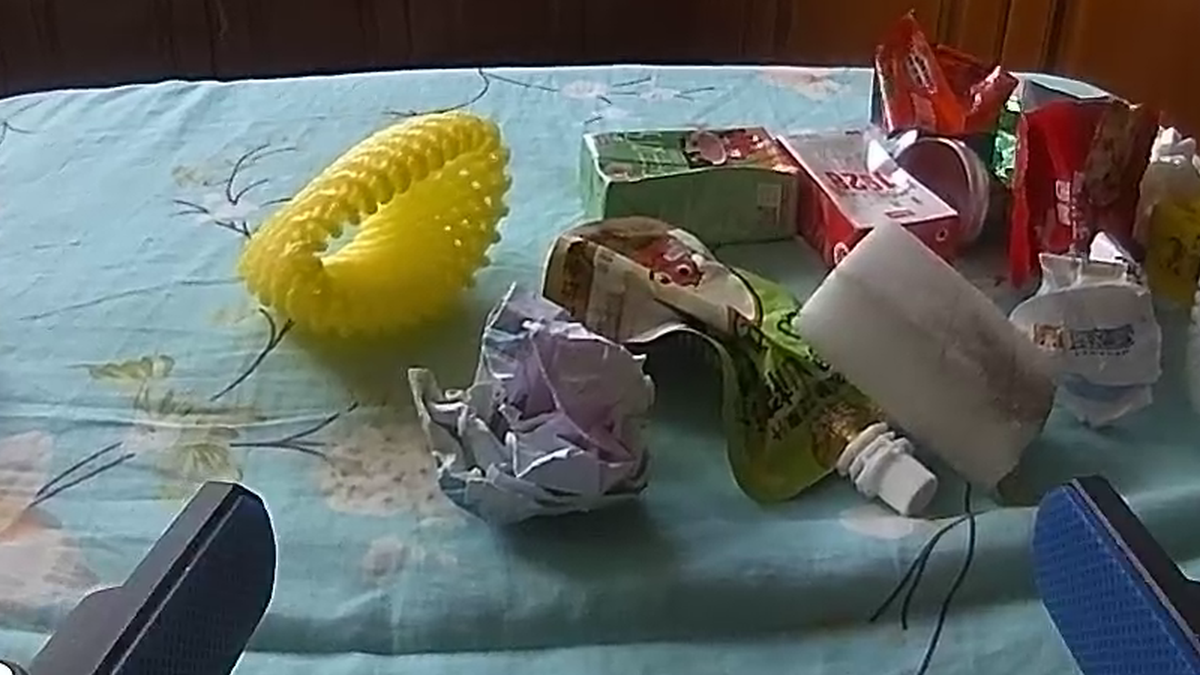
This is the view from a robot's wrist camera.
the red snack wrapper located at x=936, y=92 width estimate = 4.3 cm
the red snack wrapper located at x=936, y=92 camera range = 40.9 cm
